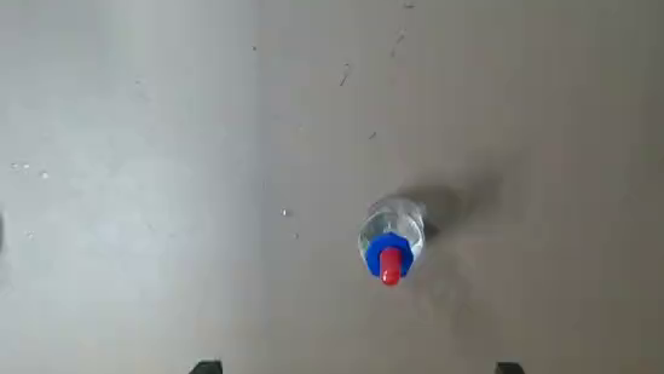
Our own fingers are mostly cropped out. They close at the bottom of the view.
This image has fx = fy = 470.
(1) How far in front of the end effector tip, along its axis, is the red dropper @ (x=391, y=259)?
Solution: 7.3 in
